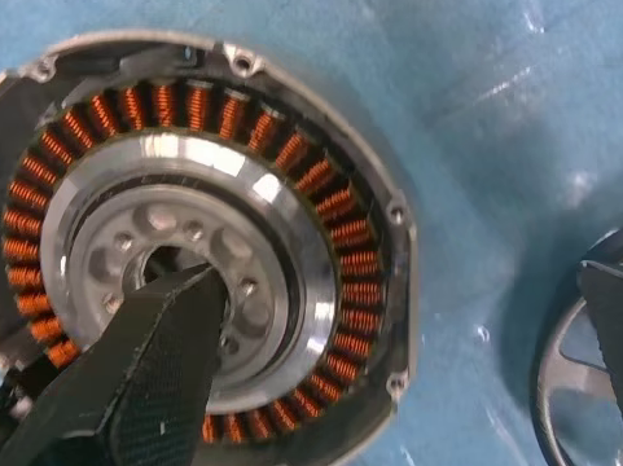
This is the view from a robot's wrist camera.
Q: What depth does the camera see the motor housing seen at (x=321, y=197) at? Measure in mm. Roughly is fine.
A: 96 millimetres
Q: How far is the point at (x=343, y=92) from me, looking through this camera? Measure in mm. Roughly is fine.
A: 113 millimetres
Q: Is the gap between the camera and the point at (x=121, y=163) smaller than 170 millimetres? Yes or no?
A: yes
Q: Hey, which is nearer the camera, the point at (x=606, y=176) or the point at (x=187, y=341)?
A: the point at (x=187, y=341)
